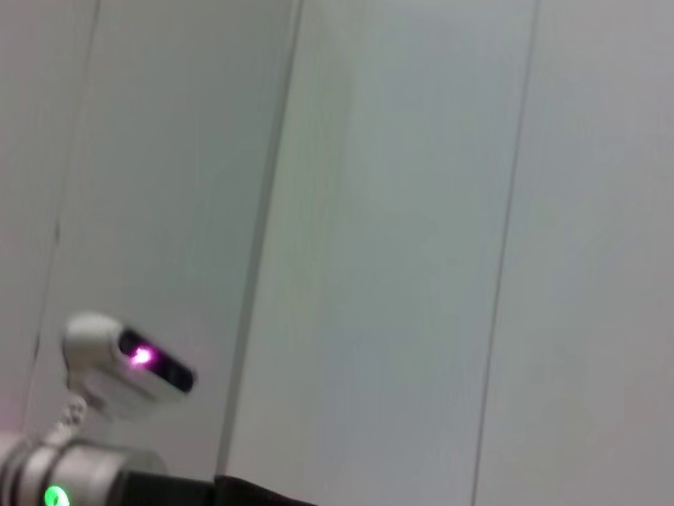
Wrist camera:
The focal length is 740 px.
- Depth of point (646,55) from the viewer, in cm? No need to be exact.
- 56 centimeters
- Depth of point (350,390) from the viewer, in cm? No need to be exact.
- 92 centimeters
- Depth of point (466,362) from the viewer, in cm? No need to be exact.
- 72 centimeters
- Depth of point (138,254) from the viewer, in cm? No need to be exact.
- 122 centimeters
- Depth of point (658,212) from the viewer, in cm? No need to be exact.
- 53 centimeters
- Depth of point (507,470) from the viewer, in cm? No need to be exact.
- 65 centimeters
